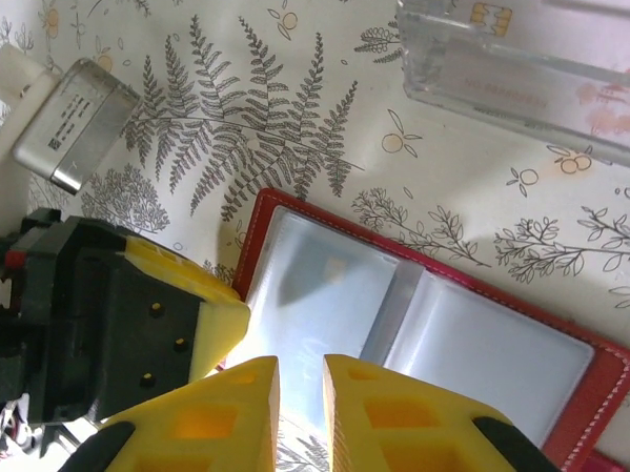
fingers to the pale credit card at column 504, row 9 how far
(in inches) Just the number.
4.7

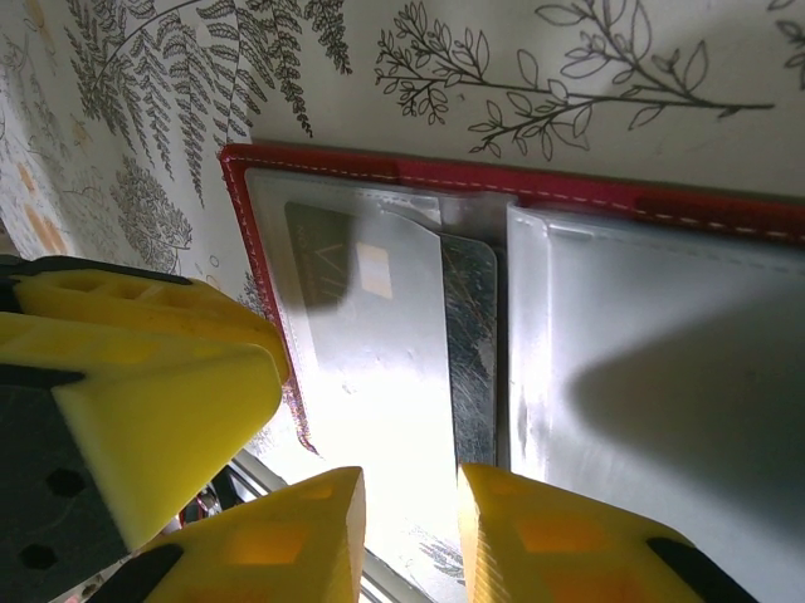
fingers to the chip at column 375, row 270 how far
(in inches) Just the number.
1.8

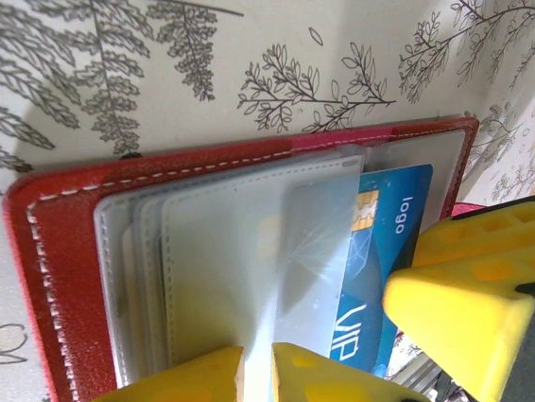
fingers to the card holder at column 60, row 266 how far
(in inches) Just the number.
2.2

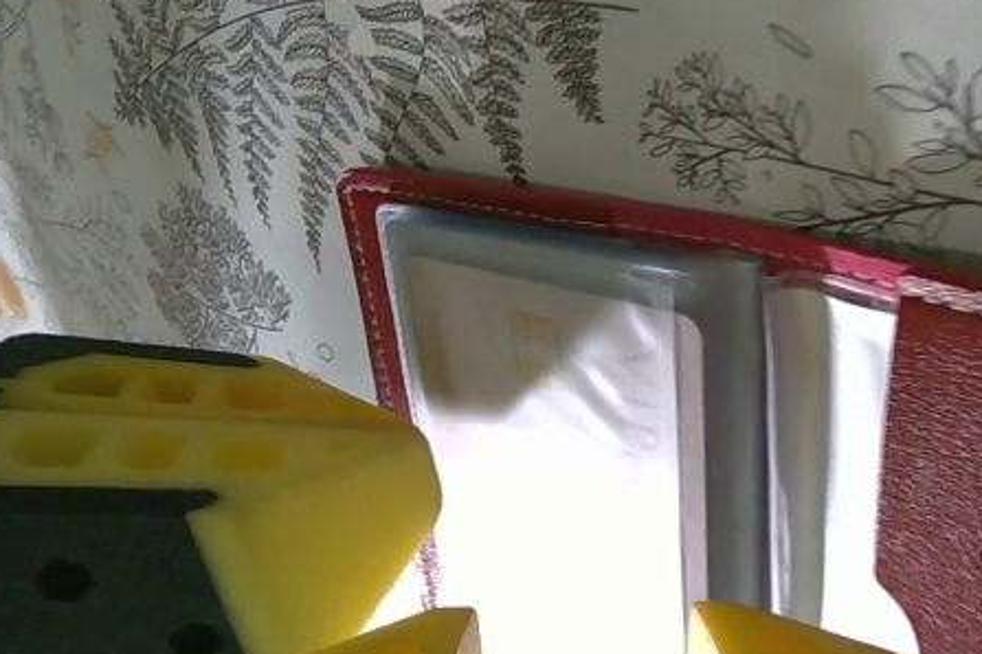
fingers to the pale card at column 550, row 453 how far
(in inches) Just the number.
1.7

